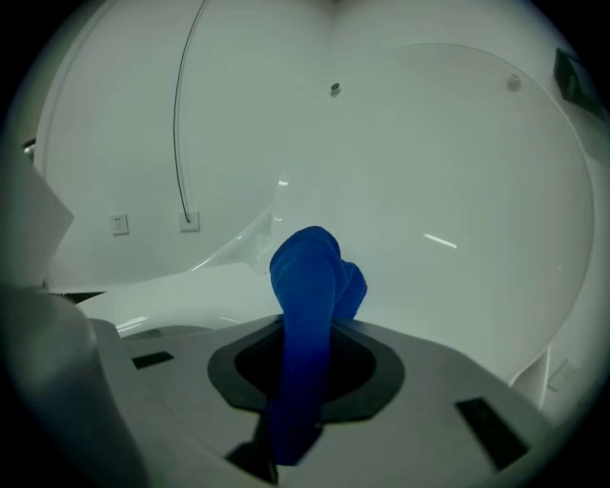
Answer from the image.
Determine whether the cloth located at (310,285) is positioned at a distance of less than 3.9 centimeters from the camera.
no

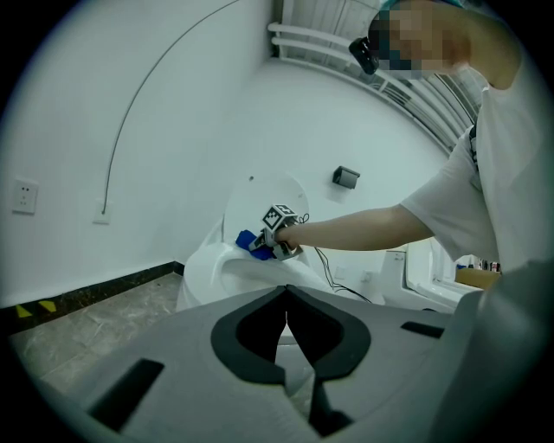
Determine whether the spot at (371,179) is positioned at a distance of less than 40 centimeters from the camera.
no

